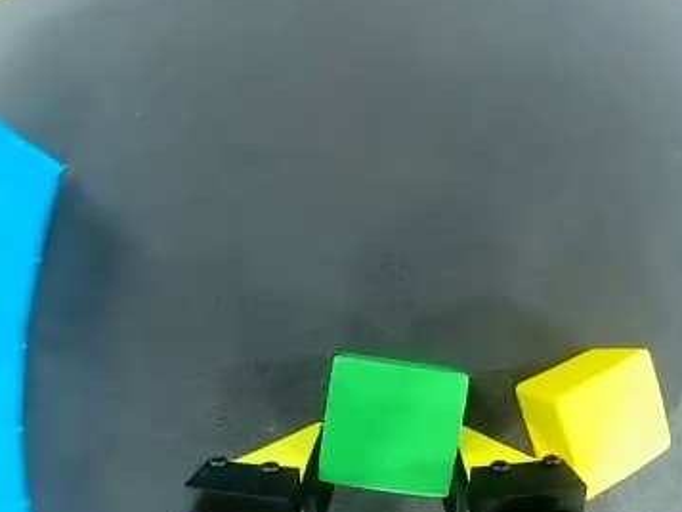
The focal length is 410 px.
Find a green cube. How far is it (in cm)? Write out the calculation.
Location: (392, 426)
Opposite edges: (322, 416), (458, 437)
Apparent span = √((458 - 322)² + (437 - 416)²) = 138 px
Real span ≈ 3.2 cm
Depth = focal length × real span / apparent span = 410 × 3.2 / 138 = 9.5 cm
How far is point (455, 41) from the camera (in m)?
0.126
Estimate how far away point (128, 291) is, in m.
0.109
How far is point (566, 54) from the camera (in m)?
0.127
